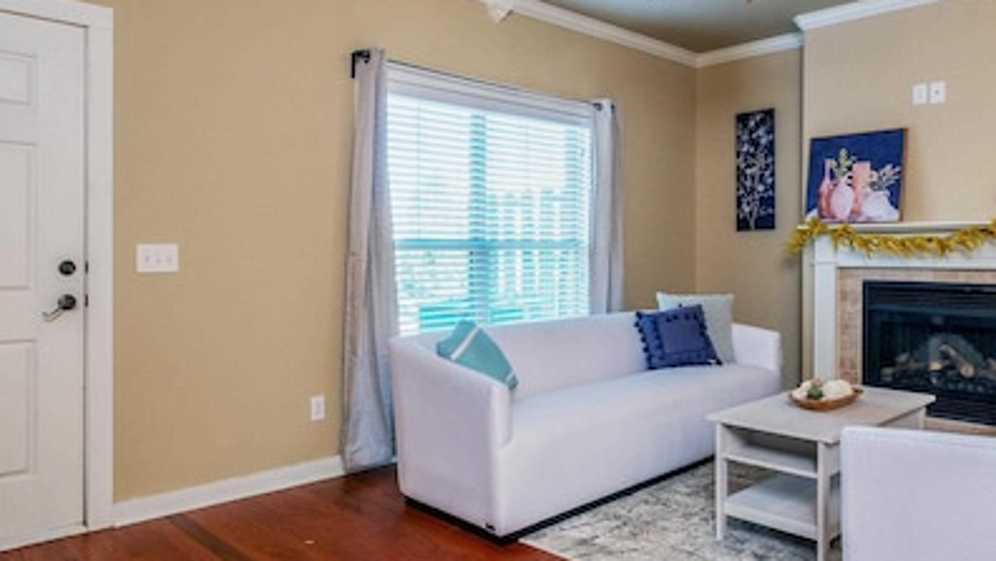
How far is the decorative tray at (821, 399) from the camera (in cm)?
298.8
